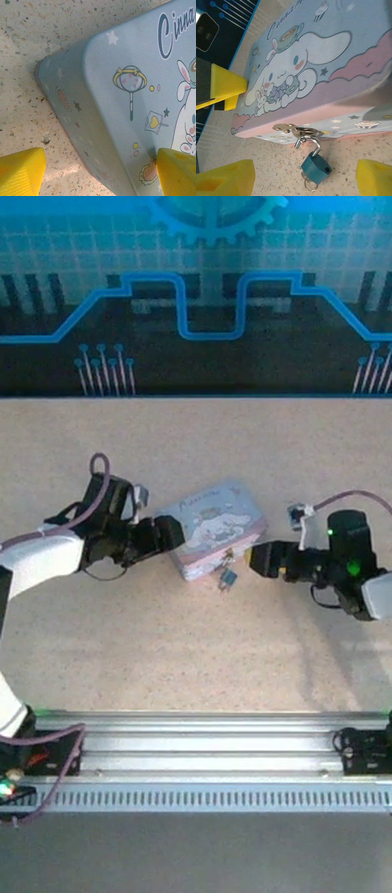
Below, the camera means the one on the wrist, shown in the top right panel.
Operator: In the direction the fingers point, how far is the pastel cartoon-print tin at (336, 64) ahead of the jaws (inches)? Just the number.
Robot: 0.9
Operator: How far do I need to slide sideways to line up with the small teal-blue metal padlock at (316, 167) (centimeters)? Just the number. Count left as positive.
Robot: -1.0
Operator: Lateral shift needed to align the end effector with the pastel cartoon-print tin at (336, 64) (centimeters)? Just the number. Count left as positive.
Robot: -1.7
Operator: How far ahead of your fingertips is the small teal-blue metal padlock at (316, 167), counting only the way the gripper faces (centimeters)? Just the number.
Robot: 4.0
